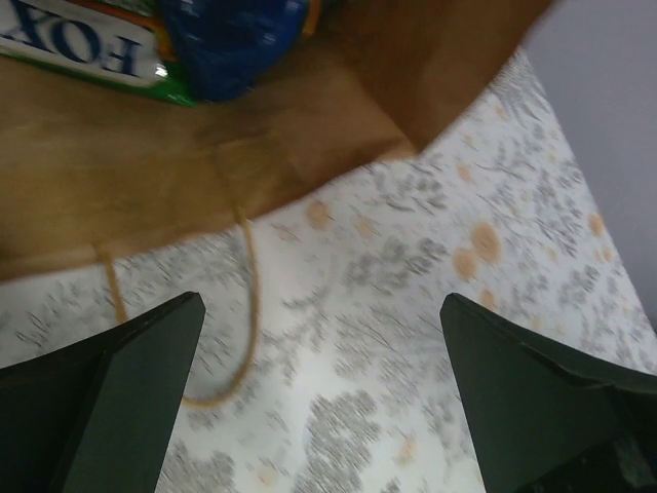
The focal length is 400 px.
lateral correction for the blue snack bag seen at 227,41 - left by 0.05 m
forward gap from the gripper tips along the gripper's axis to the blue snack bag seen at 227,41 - 0.14 m
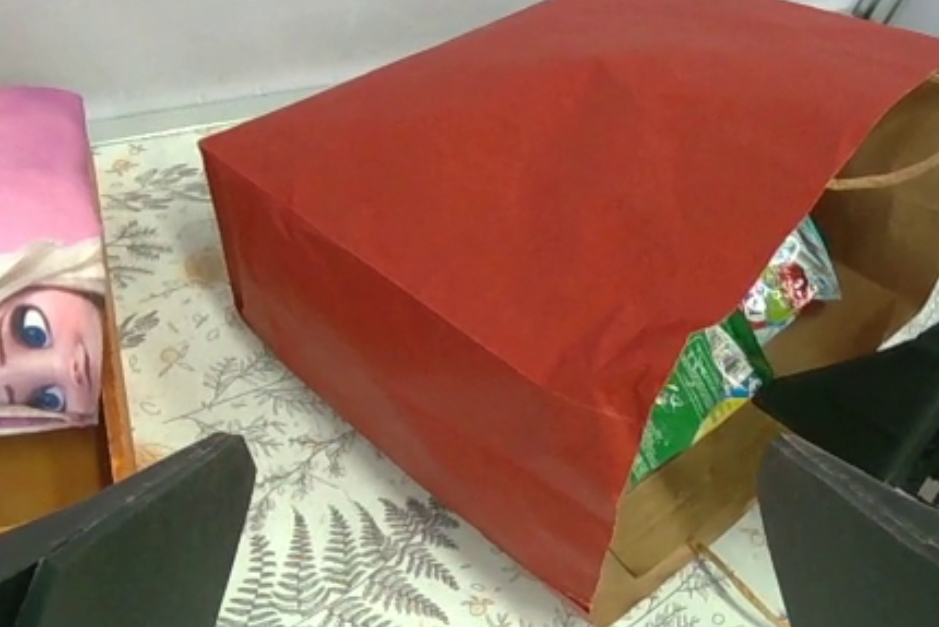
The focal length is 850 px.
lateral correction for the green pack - right by 0.11 m
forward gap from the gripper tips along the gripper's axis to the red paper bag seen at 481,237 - 0.18 m
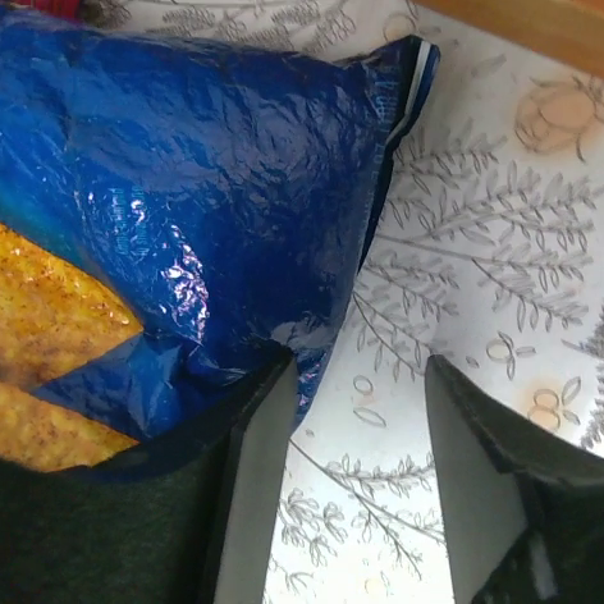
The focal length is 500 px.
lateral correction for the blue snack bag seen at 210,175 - left by 0.03 m
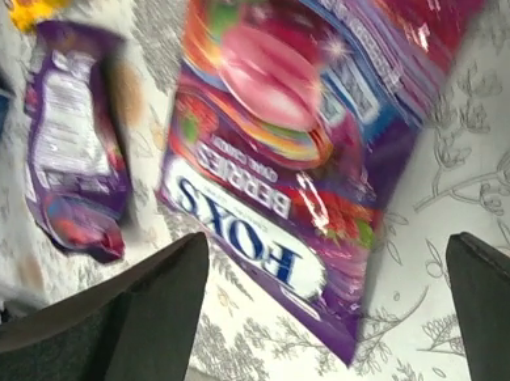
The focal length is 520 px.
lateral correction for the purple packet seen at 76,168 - left by 0.16 m
